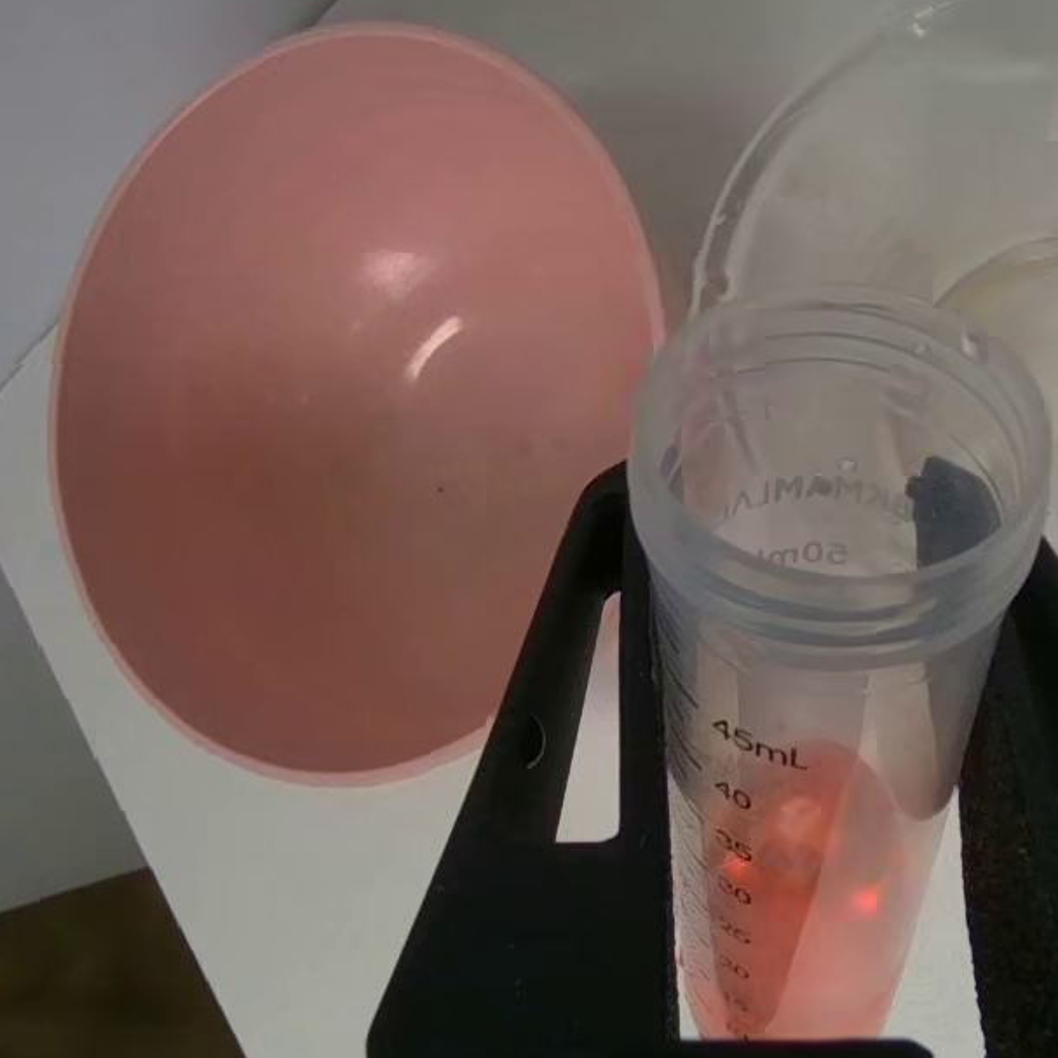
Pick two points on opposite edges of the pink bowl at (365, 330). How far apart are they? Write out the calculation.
True size: about 15.1 cm
Opposite edges: (169, 716), (503, 58)
Size in the image = sqrt((503 - 169)^2 + (716 - 58)^2) = 738 px
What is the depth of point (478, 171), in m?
0.263
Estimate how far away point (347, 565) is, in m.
0.286
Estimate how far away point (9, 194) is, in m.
0.309
